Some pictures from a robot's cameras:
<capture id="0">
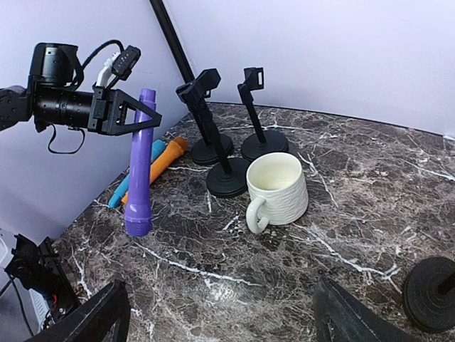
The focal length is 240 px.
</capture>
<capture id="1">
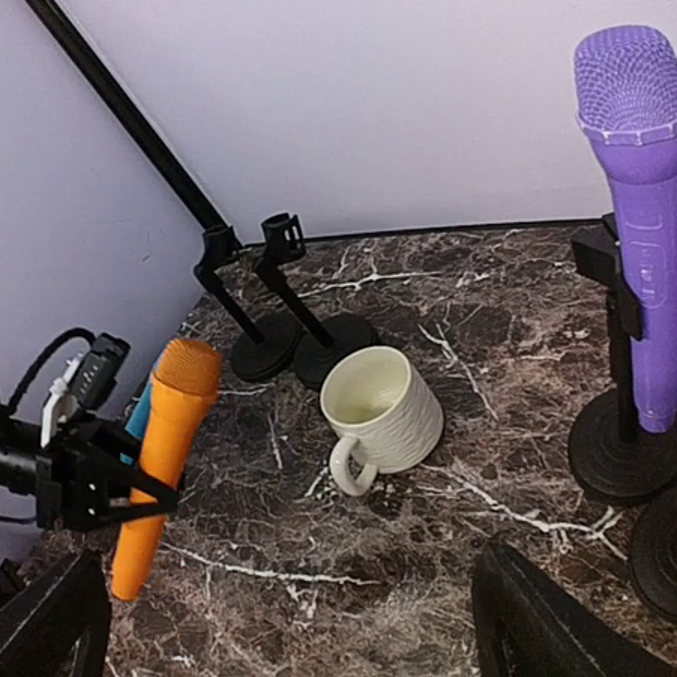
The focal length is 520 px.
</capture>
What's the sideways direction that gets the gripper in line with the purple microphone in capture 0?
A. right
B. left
B.
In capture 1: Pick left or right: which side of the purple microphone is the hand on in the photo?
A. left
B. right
A.
